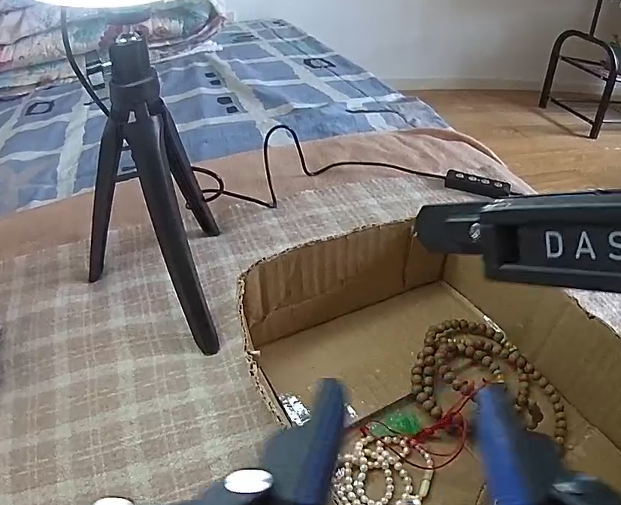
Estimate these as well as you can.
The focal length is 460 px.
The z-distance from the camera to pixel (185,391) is 27 cm.
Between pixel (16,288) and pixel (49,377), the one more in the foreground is pixel (49,377).
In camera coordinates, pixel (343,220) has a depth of 42 cm.
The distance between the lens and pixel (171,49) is 97 cm.
